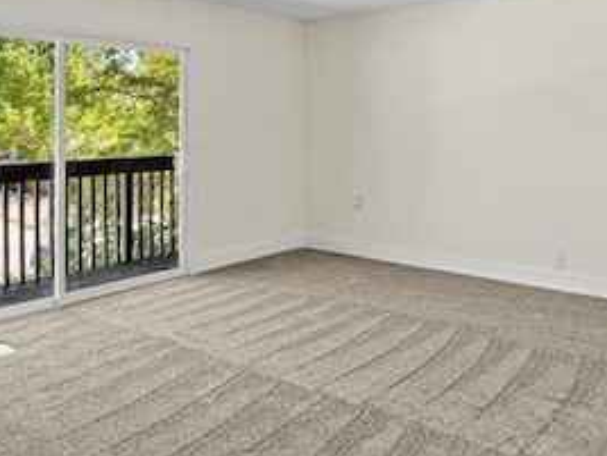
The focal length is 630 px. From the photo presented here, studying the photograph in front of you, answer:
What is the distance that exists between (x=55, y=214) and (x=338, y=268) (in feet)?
8.11

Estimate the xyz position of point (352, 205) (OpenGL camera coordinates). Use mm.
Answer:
(448, 250, -6239)

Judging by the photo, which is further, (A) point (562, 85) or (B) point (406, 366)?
(A) point (562, 85)

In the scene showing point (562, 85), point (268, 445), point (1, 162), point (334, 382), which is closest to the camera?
point (268, 445)

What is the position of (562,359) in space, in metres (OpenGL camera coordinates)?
(1.37, -0.67, -3.71)

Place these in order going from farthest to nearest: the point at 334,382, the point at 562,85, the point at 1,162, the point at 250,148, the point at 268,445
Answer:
the point at 250,148
the point at 562,85
the point at 1,162
the point at 334,382
the point at 268,445

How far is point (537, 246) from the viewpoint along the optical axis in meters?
5.22

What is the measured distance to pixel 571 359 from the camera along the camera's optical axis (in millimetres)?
3716

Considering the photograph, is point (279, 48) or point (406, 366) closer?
point (406, 366)

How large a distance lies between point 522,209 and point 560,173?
416mm

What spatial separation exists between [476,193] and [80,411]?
3728mm

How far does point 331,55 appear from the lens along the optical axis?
6133mm

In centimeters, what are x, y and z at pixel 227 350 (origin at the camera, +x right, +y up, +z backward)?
(-44, -66, -364)

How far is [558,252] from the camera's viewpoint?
5140mm

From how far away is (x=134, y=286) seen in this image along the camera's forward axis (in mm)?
4862

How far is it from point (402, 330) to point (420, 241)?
6.14 ft

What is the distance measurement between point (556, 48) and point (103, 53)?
3470 millimetres

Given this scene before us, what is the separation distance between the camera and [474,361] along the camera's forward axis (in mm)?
3632

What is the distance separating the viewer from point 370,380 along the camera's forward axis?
10.9ft

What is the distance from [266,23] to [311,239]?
7.26 ft

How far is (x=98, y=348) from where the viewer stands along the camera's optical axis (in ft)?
11.8

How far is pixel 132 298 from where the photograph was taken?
4.60 metres

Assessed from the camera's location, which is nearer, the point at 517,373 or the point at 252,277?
the point at 517,373
